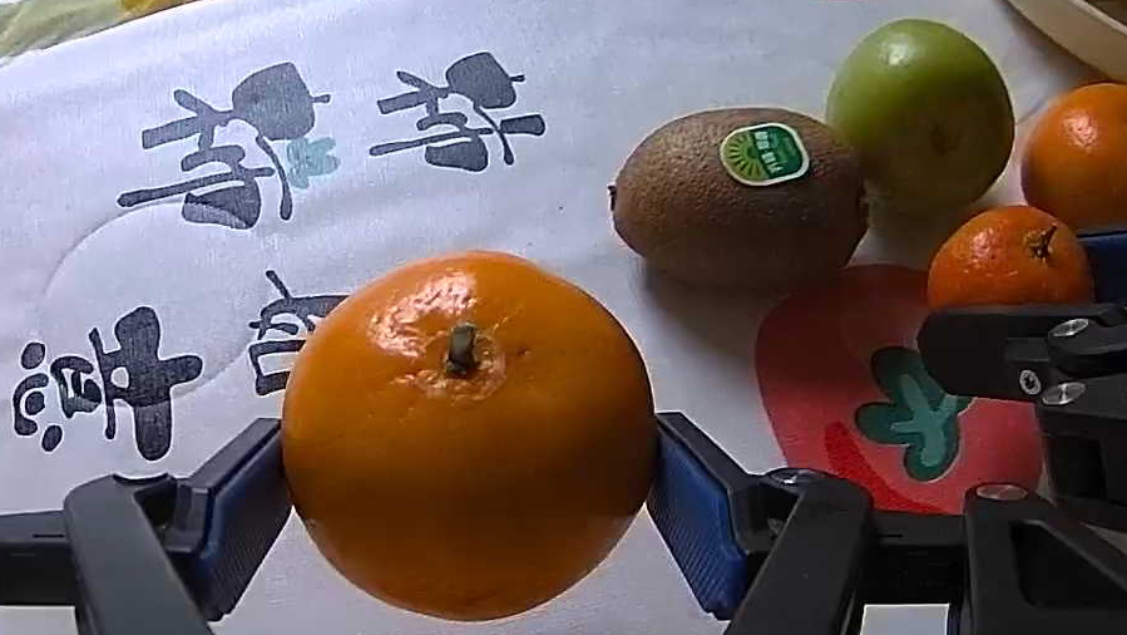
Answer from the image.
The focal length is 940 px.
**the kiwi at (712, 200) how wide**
45 millimeters

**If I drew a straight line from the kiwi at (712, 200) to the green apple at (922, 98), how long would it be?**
65 millimeters

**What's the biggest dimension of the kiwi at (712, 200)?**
64 millimeters

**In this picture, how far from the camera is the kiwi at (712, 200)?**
218 millimeters

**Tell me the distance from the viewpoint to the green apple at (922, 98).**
221 millimeters

